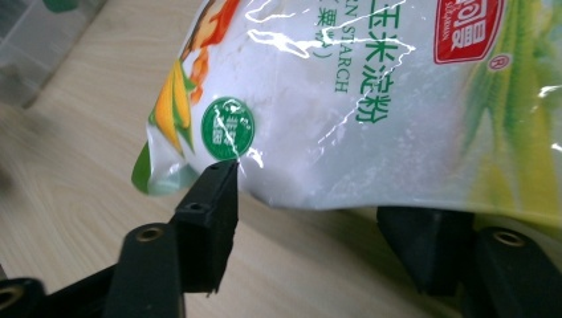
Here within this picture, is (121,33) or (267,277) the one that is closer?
(267,277)

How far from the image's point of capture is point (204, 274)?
0.073 metres

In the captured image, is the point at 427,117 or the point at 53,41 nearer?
the point at 427,117

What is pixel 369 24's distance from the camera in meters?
0.093

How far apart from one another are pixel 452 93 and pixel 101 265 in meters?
0.208

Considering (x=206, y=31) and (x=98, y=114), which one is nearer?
(x=206, y=31)

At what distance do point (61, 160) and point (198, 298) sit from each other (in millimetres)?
207

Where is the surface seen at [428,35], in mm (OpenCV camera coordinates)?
(42, -35, 81)

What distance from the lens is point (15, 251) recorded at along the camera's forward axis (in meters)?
0.231

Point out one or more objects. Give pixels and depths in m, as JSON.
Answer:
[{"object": "cornstarch bag", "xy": [370, 100], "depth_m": 0.078}]

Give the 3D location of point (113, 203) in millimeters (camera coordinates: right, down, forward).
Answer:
(-116, 31, 199)

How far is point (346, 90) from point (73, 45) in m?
0.405

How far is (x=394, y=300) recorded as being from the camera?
0.104 metres

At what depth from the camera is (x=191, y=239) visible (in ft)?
0.229

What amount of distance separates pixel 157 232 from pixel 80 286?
0.018m

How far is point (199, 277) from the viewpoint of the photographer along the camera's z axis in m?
0.073

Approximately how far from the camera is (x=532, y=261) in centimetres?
5.8

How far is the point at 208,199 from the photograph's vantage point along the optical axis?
0.075 m
